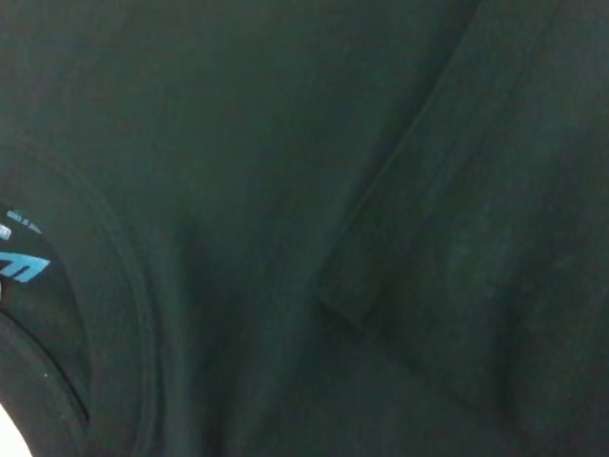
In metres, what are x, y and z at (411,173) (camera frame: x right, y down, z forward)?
(0.032, -0.017, 0.225)

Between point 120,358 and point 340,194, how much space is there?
0.321ft

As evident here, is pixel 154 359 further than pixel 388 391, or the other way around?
pixel 154 359

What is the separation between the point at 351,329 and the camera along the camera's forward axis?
0.747 feet

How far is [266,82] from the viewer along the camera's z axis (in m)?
0.255

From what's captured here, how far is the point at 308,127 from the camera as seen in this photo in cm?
24.5

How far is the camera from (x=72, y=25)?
304 millimetres

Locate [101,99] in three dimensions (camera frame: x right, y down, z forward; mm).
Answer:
(-76, -48, 290)

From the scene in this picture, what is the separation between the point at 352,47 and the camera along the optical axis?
241 millimetres

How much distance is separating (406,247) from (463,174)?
0.027 meters

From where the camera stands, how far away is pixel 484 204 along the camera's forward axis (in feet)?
0.698

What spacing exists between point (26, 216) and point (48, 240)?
1.6 cm

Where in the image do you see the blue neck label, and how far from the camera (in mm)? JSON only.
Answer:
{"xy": [25, 265], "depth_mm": 293}

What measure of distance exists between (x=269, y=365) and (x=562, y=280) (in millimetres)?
94

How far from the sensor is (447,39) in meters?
0.225

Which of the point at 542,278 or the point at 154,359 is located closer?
the point at 542,278

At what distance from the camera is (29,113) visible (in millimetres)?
306
